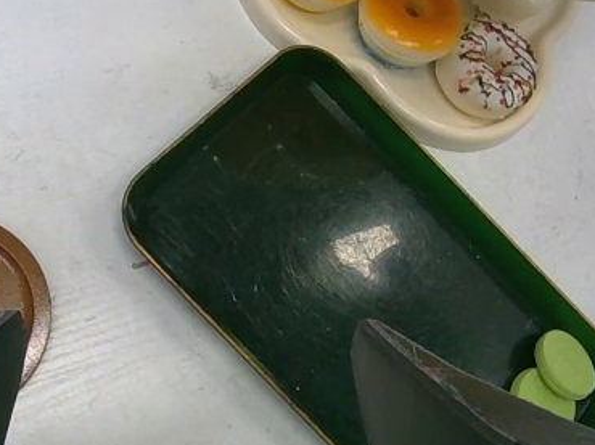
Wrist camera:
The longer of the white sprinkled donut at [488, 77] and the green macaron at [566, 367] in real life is the white sprinkled donut.
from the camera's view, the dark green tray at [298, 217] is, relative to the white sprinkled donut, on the left.
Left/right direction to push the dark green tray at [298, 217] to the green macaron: right.
